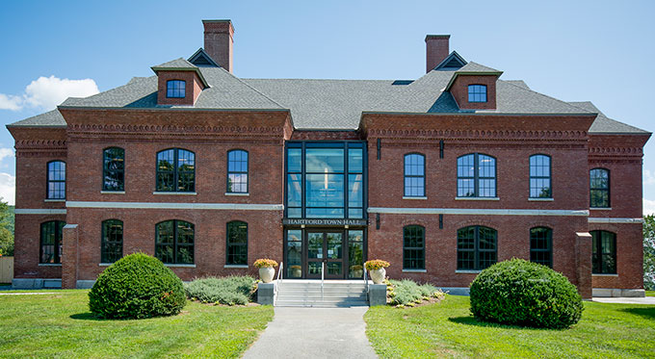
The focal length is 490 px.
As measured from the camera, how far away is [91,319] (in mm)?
14016

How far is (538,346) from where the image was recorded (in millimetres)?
11195

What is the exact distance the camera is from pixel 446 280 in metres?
21.5

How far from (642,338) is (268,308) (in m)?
11.3

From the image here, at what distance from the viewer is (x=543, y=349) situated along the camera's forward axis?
35.9 ft

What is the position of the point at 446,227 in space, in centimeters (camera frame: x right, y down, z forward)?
(530, 214, 2172)

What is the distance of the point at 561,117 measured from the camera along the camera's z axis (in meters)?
21.7

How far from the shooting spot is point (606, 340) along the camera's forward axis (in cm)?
1212

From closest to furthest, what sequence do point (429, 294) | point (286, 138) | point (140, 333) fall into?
point (140, 333) < point (429, 294) < point (286, 138)

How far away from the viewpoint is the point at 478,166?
2211 cm

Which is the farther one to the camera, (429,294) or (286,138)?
(286,138)

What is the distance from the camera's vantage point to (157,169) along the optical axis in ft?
71.6

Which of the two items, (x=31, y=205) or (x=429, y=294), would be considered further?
(x=31, y=205)

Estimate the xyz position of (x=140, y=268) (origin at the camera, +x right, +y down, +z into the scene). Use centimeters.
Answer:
(-558, 264, 1452)

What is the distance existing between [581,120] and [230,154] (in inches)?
618

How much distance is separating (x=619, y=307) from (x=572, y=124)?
8.06 metres

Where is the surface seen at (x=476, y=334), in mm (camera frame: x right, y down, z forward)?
(3794, 3953, 12438)

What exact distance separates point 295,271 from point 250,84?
11.6 meters

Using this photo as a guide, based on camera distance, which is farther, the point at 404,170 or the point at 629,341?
the point at 404,170

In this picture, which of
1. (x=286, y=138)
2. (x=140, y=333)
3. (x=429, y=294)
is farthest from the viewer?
(x=286, y=138)

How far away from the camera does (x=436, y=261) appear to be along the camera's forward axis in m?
21.6

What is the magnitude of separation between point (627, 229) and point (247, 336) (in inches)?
812

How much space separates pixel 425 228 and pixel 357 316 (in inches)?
277
